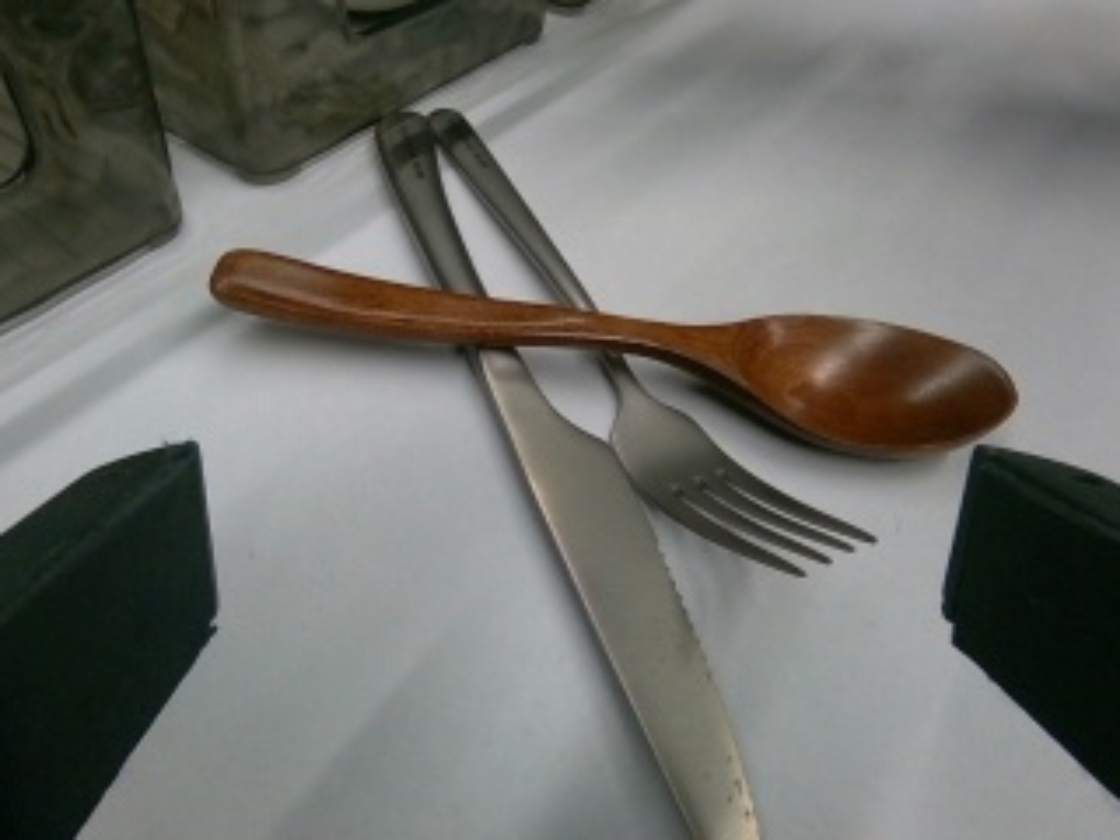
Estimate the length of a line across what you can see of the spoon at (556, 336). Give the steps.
True span ≈ 18.2 cm
Endpoints: (211, 279), (1009, 412)
Span in pixels = √((1009 - 211)² + (412 - 279)²) = 809 px
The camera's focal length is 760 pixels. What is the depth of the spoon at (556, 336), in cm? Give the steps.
Depth = focal length · true span / span in pixels = 760 · 18.2 / 809 = 17.1 cm
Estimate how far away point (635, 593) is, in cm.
14.4
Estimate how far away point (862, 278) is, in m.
0.223
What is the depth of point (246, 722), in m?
0.126
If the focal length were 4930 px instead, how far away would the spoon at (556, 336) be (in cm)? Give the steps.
Depth = focal length · true span / span in pixels = 4930 · 18.2 / 809 = 110.9 cm
